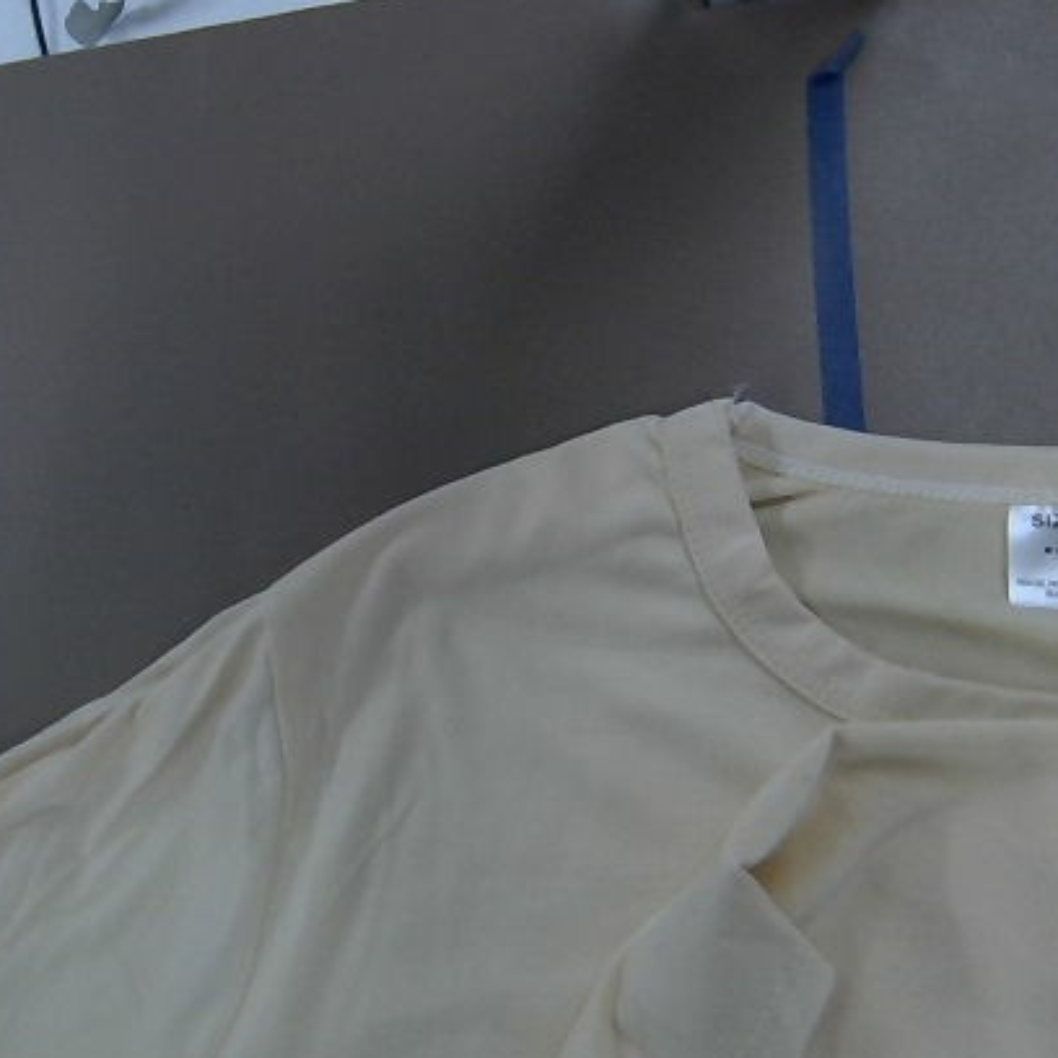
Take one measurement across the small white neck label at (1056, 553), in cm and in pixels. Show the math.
Actual size: about 2.5 cm
Endpoints: (1056, 506), (1056, 608)
Size in pixels = 608 - 506 = 102 px
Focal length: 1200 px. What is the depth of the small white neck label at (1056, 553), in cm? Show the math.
Distance = focal length * actual size / size in pixels = 1200 * 2.5 / 102 = 29.4 cm
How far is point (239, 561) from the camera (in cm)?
35.3
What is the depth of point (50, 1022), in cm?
32.4
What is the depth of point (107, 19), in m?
0.573
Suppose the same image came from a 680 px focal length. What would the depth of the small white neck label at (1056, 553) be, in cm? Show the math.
Distance = focal length * actual size / size in pixels = 680 * 2.5 / 102 = 16.7 cm
